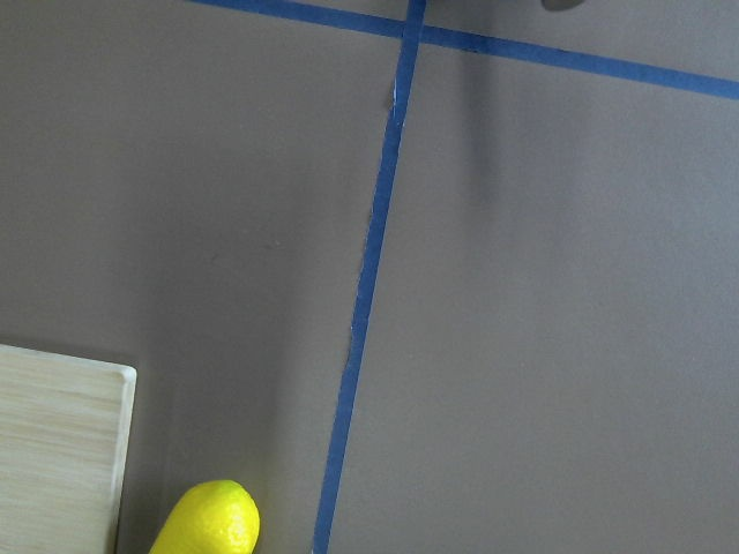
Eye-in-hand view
Input: how far apart the surface at (612,330) and the surface at (567,282)
Output: 4.1 cm.
Input: how far away is the surface at (612,330) from the camera in this shot
Output: 32.9 cm.
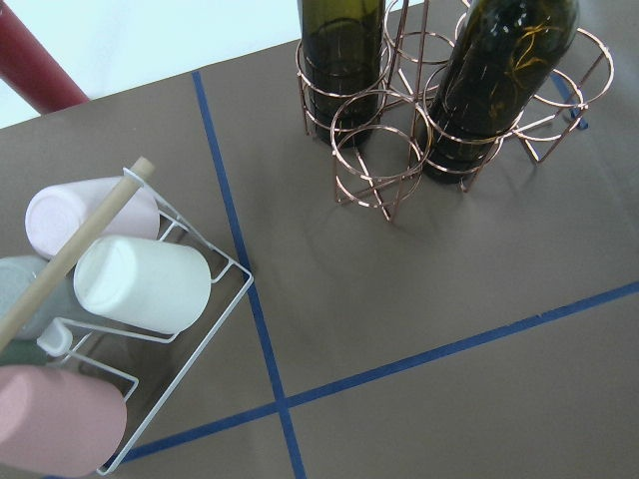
Input: how far apart the surface at (553,40) and the surface at (359,445)
Output: 36.2 cm.
Input: how far away is the surface at (553,40) from the camera in this shot
Output: 29.2 cm.
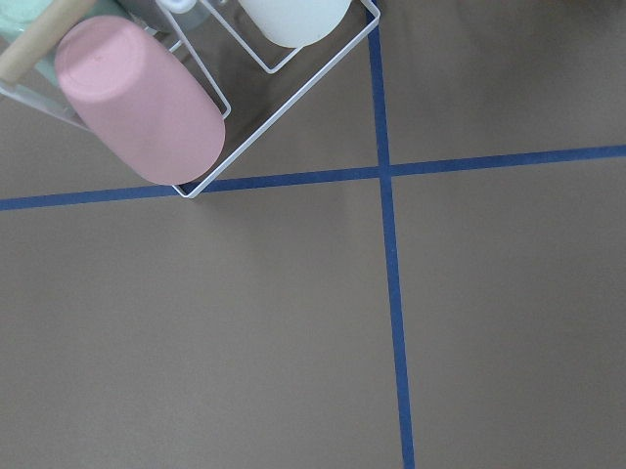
Input: how far apart the surface at (58,325) and the surface at (22,442)
Output: 10.9 cm.
Input: how far away is the surface at (22,442) from the camera in this shot
Output: 40.1 cm.
